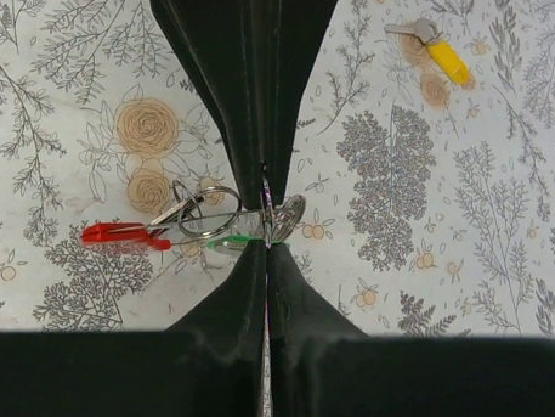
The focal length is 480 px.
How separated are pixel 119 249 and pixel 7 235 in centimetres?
6.0

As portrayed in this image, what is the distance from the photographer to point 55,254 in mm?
268

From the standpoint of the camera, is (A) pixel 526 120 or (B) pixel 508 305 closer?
(B) pixel 508 305

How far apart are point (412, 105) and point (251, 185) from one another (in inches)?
10.75

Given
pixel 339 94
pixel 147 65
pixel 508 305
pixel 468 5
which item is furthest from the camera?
pixel 468 5

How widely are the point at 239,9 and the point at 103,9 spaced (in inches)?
9.21

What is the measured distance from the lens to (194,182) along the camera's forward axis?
30.5 cm

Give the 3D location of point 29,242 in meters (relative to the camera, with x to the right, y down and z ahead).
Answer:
(-0.139, 0.019, 0.264)

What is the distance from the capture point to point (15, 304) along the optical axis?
0.257 meters

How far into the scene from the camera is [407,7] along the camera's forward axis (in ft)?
1.293

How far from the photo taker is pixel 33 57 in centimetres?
27.7

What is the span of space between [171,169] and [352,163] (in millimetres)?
134

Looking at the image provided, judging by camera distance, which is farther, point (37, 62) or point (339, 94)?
point (339, 94)

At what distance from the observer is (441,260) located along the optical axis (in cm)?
37.1

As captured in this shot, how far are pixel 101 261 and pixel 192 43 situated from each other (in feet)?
0.659

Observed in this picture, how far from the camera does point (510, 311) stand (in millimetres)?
391

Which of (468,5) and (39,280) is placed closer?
(39,280)

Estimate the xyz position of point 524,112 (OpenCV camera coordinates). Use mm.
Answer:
(224, -87, 430)

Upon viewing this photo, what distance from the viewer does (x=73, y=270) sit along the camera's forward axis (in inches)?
10.64

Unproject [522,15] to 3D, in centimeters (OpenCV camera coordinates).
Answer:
(23.5, -18.5, 44.9)

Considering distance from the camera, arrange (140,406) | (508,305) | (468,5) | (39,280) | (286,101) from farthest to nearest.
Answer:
(468,5) > (508,305) > (39,280) > (286,101) > (140,406)

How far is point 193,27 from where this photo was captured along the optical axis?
0.104 metres

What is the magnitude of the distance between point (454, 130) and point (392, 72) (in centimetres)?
7.3
